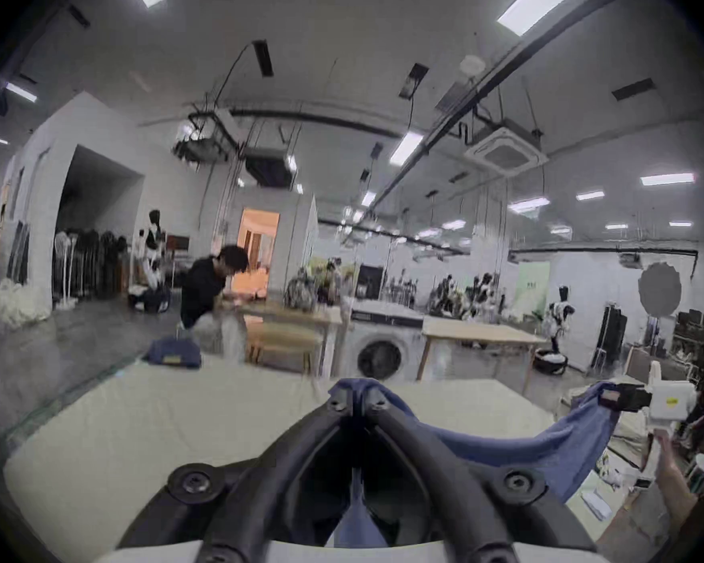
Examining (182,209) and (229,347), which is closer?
(229,347)

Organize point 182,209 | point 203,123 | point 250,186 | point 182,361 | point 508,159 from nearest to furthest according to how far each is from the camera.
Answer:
point 182,361
point 508,159
point 203,123
point 182,209
point 250,186

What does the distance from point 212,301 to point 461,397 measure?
1.699 meters

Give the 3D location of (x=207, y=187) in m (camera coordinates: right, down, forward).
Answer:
(-3.898, -2.591, 5.070)

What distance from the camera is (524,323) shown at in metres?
3.964

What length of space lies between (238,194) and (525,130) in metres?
6.963

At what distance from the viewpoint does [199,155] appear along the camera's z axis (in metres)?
4.321

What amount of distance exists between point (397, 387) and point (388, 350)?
0.622 meters

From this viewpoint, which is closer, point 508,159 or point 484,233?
point 508,159

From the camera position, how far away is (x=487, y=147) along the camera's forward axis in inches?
104.09

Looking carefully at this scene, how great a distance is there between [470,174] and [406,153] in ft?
15.412

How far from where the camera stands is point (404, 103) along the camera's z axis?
4312 mm

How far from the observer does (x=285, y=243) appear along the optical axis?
622.9 cm

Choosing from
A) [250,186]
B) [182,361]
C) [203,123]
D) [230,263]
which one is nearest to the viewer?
[182,361]

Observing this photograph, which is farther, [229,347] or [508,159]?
[508,159]

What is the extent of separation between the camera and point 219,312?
1503 mm

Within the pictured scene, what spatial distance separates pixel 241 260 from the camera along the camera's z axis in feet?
5.017

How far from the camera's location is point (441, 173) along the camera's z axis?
7.430 meters

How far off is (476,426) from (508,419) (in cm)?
21.2

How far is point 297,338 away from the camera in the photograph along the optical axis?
192.4cm

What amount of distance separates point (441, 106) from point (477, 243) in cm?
423.3

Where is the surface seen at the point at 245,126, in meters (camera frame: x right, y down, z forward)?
(-2.915, -4.291, 4.902)

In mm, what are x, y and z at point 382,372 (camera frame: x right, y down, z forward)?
(243, 715, 1693)
